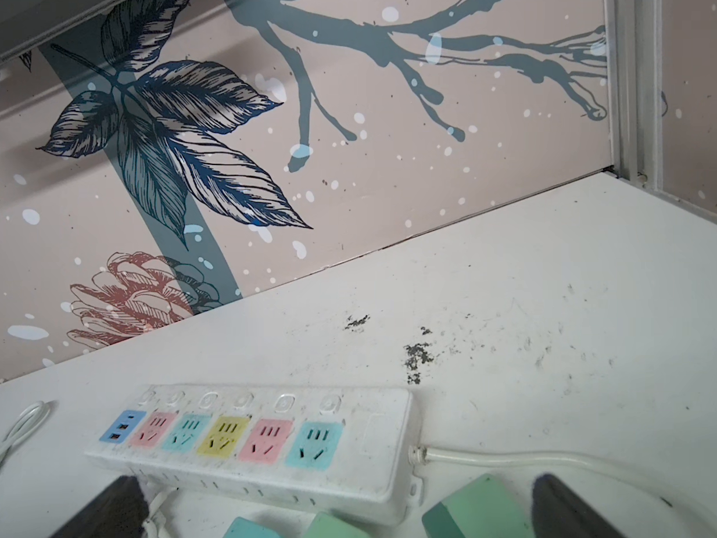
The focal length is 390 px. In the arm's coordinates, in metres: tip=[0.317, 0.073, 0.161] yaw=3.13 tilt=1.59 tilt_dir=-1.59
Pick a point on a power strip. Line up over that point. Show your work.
Power strip: pixel (263, 471)
Where the gripper would land: below the image
Gap right in the image ≈ -0.092 m
Gap up in the image ≈ 0.120 m
Image right, in the arm's axes = (cos(yaw), sin(yaw)) = (cos(3.13), sin(3.13)) = (-1.000, 0.012)
Image up, in the arm's axes = (-sin(yaw), cos(yaw)) = (-0.012, -1.000)
Move = gap right × image right + gap up × image up = -0.092 × (-1.000, 0.012) + 0.120 × (-0.012, -1.000) = (0.091, -0.121) m
Goal = tip + move = (0.317, 0.073) + (0.091, -0.121) = (0.408, -0.048) m
Distance to move = √(0.091² + (-0.121)²) = 0.151 m
Lined up to begin with (within 0.02 m)? 0.151 ≥ 0.02, so no
